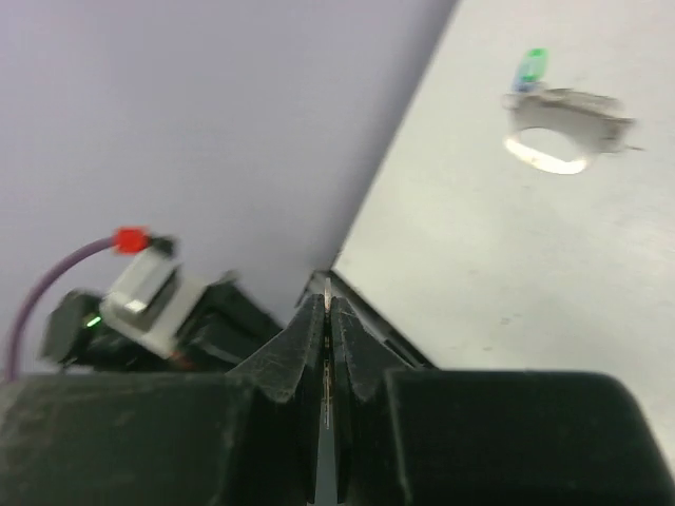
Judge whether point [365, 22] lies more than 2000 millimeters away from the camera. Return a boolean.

False

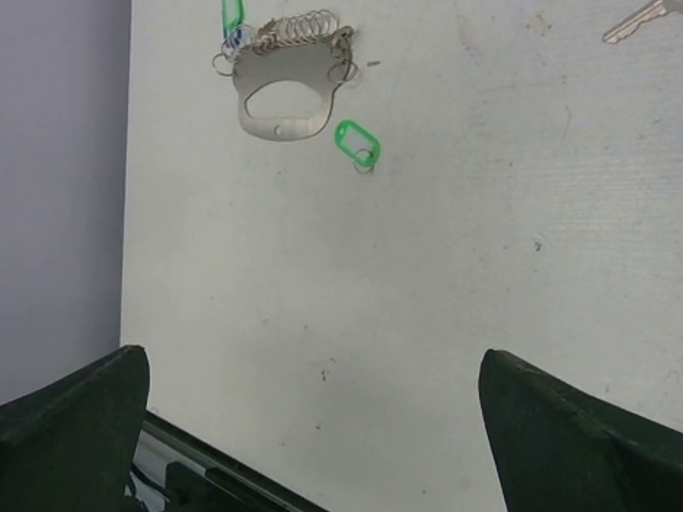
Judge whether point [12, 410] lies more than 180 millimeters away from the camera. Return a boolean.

False

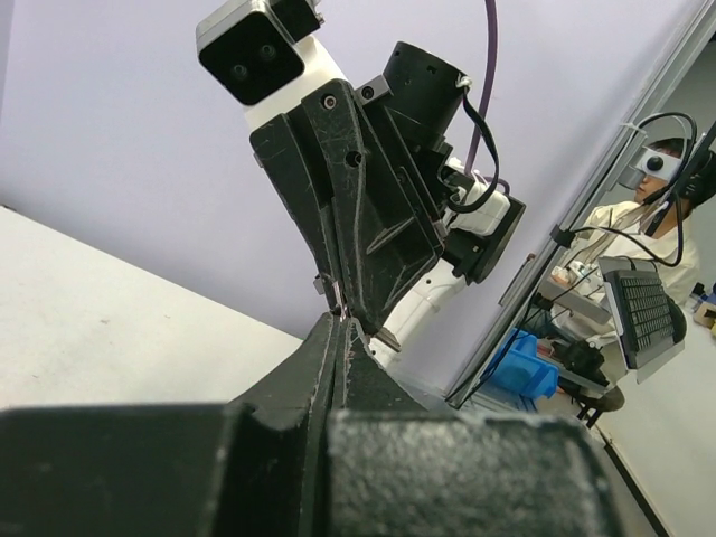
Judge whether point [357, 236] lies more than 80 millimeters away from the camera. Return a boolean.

True

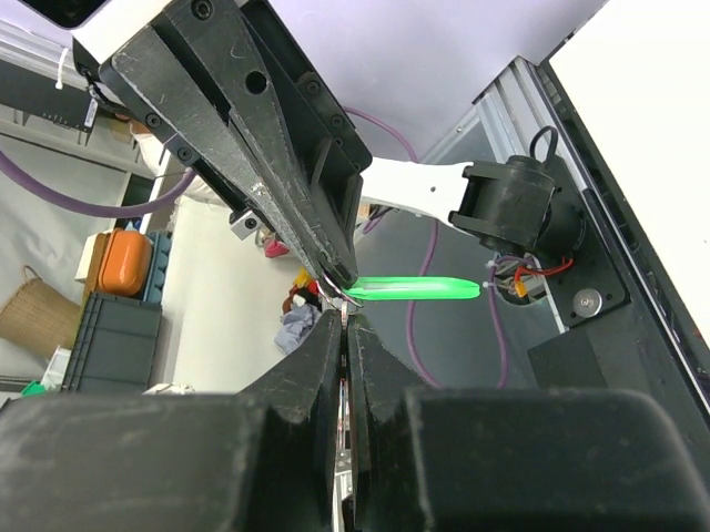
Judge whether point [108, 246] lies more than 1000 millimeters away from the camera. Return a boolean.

True

